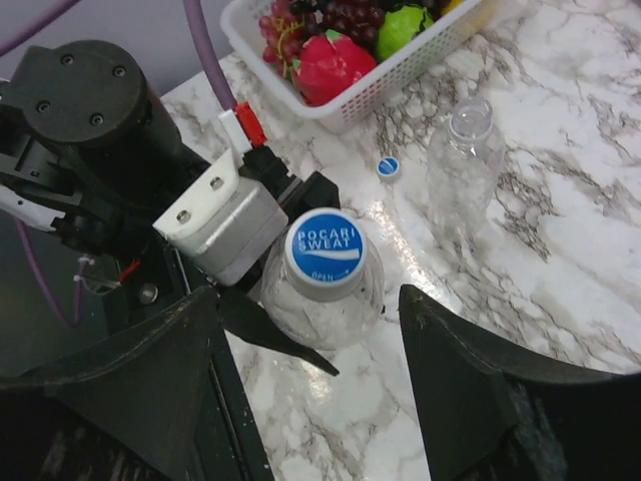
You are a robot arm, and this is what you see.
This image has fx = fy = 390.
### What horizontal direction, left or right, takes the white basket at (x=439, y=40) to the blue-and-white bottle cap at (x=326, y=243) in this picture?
left

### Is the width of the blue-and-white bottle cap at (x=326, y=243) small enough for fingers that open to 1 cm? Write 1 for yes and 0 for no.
0

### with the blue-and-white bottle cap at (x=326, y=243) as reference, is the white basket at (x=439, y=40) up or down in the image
up

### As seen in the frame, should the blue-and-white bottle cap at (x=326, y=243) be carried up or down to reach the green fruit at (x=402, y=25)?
up

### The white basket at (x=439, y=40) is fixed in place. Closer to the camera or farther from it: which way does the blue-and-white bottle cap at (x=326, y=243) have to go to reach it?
farther

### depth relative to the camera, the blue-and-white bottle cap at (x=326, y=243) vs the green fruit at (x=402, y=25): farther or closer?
closer

